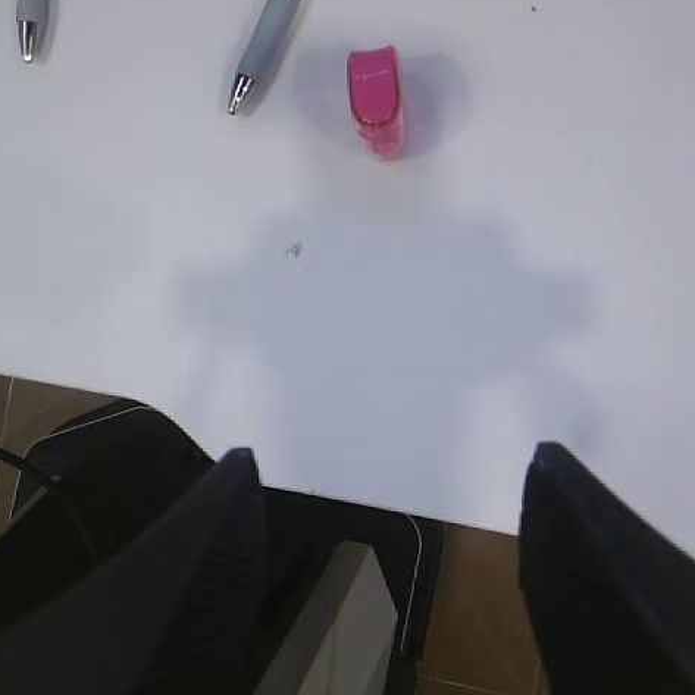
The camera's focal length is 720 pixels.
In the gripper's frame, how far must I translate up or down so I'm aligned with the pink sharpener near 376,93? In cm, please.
up by 3.8 centimeters
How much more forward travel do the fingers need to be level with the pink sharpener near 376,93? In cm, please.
about 17.3 centimeters
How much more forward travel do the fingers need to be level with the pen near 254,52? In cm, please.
about 21.7 centimeters
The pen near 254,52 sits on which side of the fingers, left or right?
left
